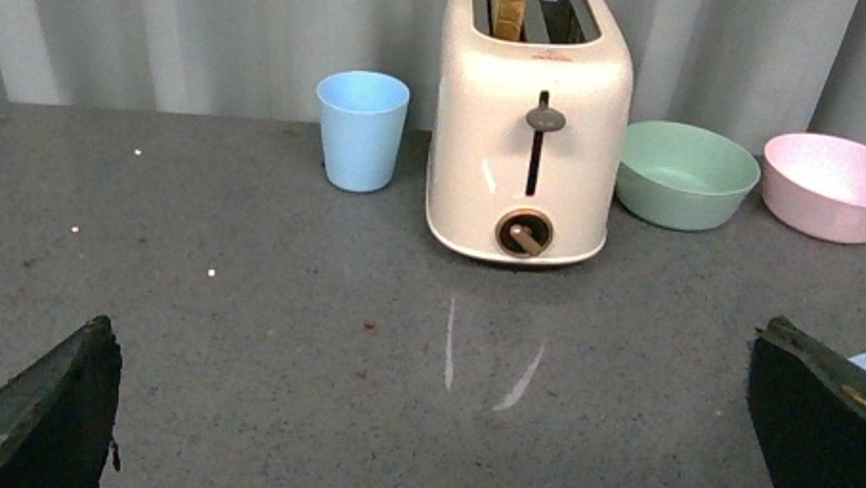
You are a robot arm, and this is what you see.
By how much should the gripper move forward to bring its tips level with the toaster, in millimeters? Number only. 371
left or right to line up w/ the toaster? right
